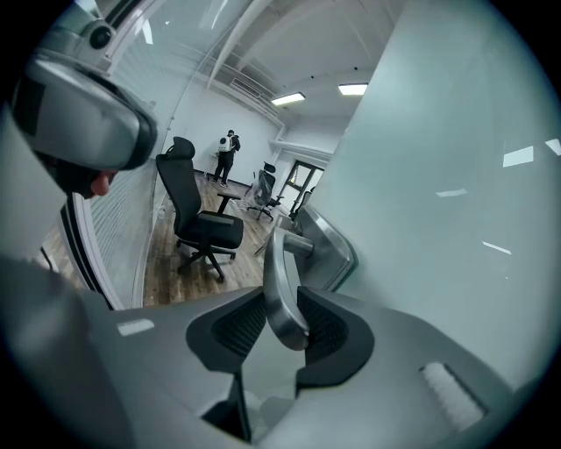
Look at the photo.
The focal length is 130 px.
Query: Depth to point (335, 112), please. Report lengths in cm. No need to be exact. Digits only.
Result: 268
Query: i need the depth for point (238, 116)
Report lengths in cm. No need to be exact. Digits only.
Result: 312
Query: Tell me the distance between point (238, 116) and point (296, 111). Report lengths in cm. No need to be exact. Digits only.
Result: 179
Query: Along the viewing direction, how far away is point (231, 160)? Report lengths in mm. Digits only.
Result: 3241
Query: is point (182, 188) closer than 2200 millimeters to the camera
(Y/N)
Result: Y
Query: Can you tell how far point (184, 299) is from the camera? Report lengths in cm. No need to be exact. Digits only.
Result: 80
